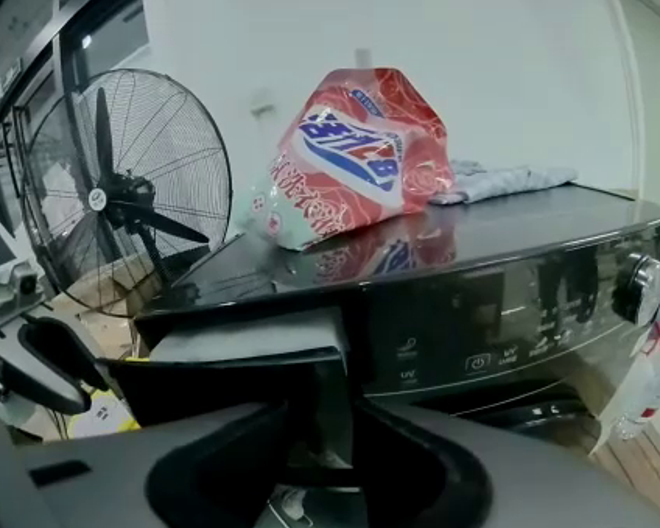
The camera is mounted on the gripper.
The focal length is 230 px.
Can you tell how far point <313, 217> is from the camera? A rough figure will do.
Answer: about 9 in
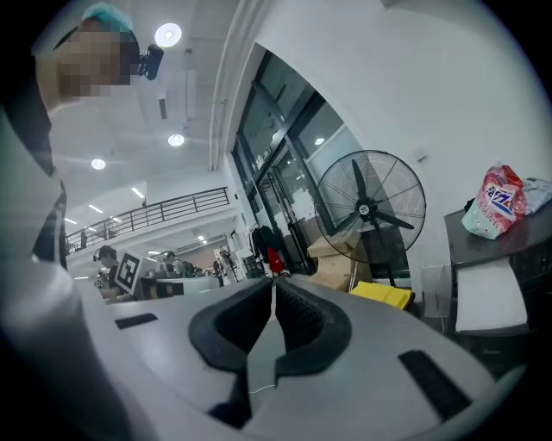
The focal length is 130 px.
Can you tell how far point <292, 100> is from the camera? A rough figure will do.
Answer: about 66 in
